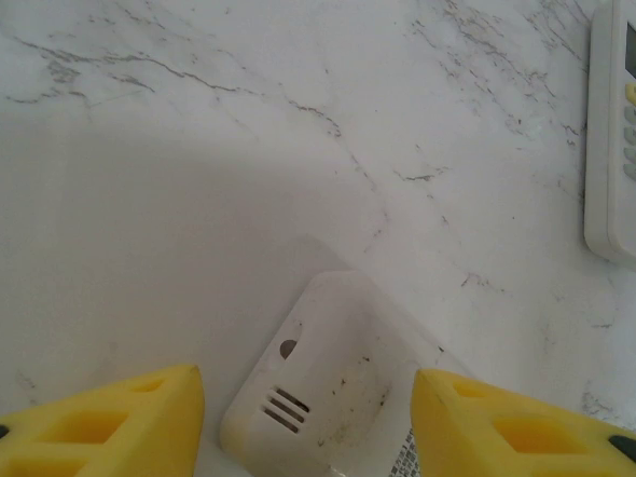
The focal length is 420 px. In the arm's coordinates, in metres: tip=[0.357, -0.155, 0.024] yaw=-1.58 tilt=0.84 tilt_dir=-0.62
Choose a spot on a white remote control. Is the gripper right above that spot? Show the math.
White remote control: pixel (333, 405)
Going straight down, the gripper lands at: (308, 388)
Offset right in the picture ≈ 0.004 m
Offset up in the picture ≈ -0.003 m
Picture right, in the arm's axes = (cos(yaw), sin(yaw)) = (cos(-1.58), sin(-1.58)) = (-0.009, -1.000)
Picture up, in the arm's axes = (-sin(yaw), cos(yaw)) = (1.000, -0.009)
Move = offset right * picture right + offset up * picture up = 0.004 * (-0.009, -1.000) + (-0.003) * (1.000, -0.009) = (-0.003, -0.004) m
Goal = tip + move = (0.357, -0.155) + (-0.003, -0.004) = (0.354, -0.159) m
Distance to move = sqrt((-0.003)^2 + (-0.004)^2) = 0.005 m
Lined up (within 0.02 m)? 0.005 < 0.02, so yes
